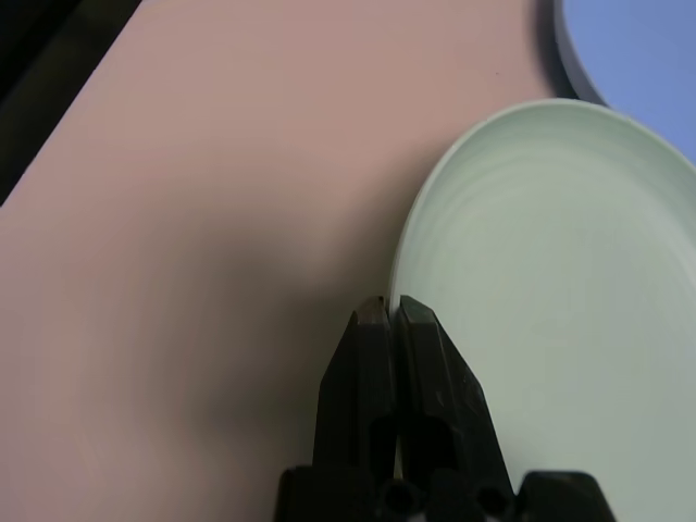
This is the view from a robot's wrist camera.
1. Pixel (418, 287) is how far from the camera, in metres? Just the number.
0.151
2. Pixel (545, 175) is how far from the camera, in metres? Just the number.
0.173
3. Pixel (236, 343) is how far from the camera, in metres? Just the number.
0.167
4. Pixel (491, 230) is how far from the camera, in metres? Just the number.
0.167
